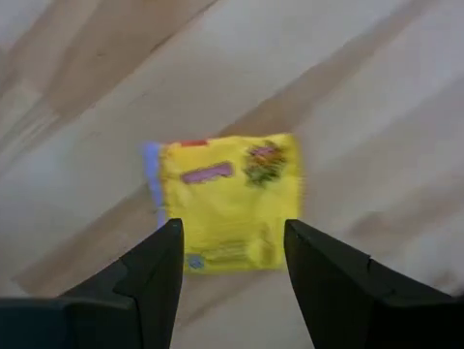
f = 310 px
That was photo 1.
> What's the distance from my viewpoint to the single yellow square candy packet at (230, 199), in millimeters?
157
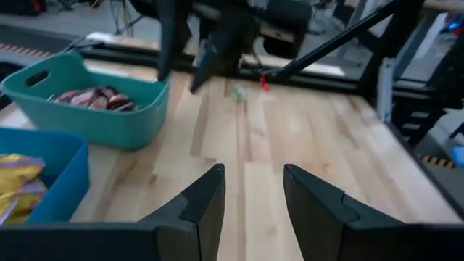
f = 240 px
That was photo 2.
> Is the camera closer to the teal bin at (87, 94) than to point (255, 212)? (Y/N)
N
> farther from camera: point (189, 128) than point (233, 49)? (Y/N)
Y
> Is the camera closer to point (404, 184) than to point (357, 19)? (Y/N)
Y
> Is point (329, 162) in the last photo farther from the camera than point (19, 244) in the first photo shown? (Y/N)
Y
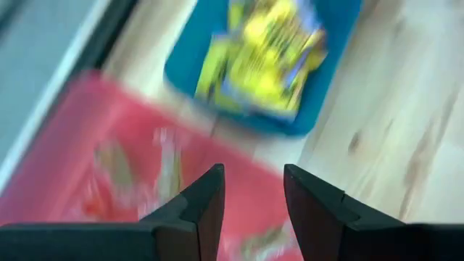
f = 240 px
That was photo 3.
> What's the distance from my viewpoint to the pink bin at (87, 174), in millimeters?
228
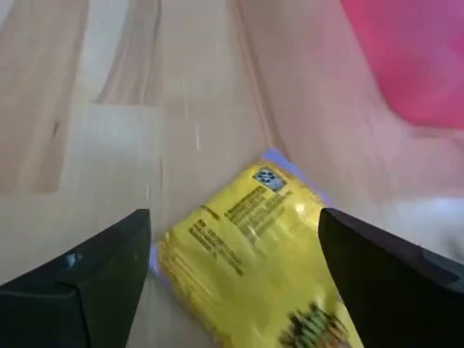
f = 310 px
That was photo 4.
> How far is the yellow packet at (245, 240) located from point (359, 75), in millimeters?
147
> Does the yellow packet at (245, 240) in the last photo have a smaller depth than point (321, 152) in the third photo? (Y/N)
Y
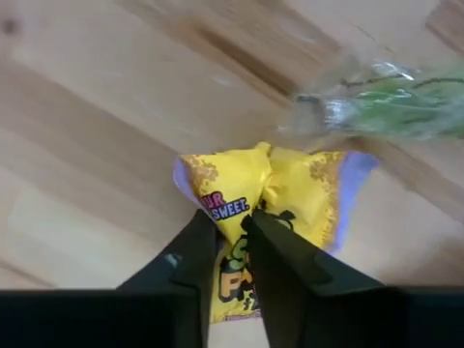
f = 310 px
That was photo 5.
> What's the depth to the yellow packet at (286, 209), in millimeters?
101
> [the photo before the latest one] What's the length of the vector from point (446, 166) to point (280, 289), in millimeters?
128
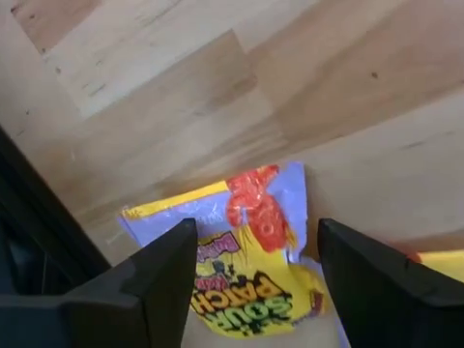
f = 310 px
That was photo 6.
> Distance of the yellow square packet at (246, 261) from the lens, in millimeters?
107
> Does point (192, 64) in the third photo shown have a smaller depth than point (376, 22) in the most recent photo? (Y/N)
N
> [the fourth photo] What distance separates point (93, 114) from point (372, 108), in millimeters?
157
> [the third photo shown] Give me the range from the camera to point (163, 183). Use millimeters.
220
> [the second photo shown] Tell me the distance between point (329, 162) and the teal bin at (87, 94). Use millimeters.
402
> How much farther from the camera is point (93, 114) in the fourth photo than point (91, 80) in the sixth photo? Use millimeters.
32
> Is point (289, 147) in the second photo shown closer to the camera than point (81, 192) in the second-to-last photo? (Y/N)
N
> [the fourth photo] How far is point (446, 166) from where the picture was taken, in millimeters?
180
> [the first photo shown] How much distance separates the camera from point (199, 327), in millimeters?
205
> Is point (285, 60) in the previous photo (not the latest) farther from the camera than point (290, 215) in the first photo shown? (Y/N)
N
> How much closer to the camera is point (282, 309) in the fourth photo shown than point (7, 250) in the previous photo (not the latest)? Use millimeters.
24
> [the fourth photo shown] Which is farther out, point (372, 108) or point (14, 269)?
point (372, 108)
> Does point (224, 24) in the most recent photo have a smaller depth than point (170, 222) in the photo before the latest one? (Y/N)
Y
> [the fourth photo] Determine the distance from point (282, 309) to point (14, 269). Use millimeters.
94
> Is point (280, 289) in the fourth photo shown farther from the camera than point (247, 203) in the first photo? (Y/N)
N
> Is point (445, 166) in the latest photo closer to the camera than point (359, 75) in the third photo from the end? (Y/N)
Y
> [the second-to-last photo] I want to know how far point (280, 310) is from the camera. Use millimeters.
79
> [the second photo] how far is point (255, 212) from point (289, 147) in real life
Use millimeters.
153
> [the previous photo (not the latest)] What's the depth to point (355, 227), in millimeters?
128
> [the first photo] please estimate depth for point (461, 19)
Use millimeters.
156
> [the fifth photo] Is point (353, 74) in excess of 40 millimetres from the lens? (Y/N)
Y
